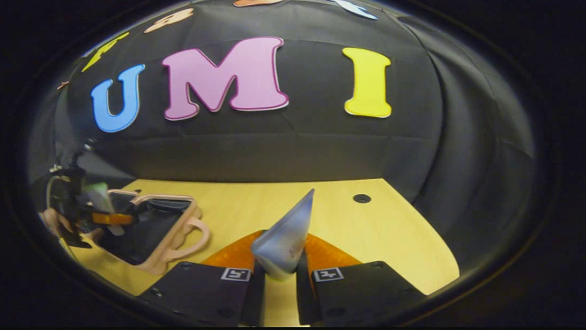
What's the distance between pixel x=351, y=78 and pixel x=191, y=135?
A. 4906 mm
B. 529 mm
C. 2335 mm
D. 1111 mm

B

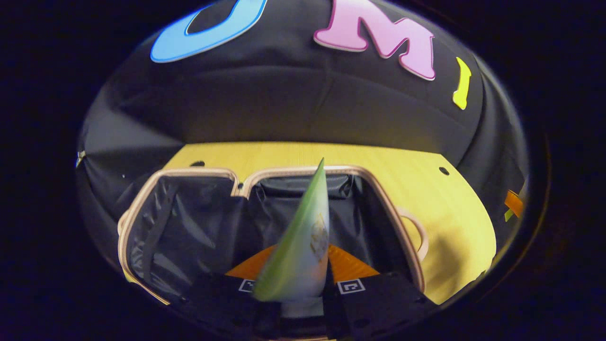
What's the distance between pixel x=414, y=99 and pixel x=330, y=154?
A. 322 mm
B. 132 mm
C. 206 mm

A

